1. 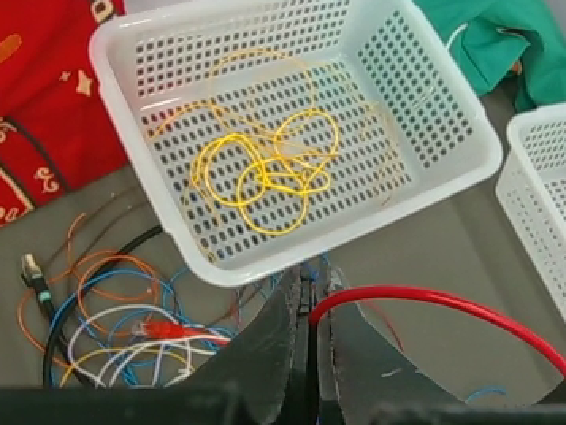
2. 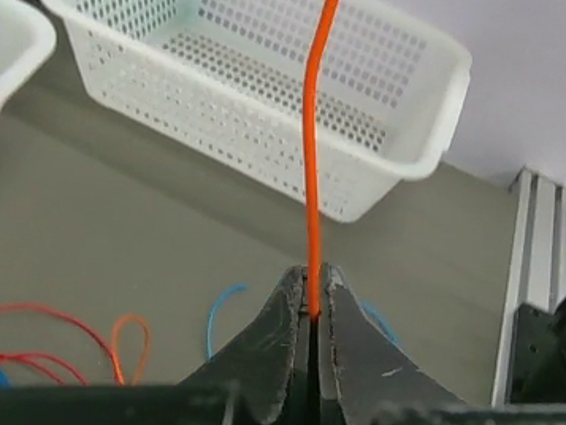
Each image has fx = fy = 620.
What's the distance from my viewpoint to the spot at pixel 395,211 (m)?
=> 0.586 meters
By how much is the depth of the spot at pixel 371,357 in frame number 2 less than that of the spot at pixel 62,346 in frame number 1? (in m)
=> 0.440 meters
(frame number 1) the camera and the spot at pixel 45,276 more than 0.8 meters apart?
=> No
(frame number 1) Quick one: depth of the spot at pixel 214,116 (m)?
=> 0.660 meters
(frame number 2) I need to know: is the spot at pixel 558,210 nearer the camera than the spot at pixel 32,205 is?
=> No
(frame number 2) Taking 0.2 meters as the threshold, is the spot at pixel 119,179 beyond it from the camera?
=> Yes
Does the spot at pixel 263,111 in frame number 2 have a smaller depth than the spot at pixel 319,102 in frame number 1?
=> Yes
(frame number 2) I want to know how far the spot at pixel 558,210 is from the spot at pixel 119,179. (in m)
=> 0.457 meters
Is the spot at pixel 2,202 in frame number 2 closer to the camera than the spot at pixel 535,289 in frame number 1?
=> Yes
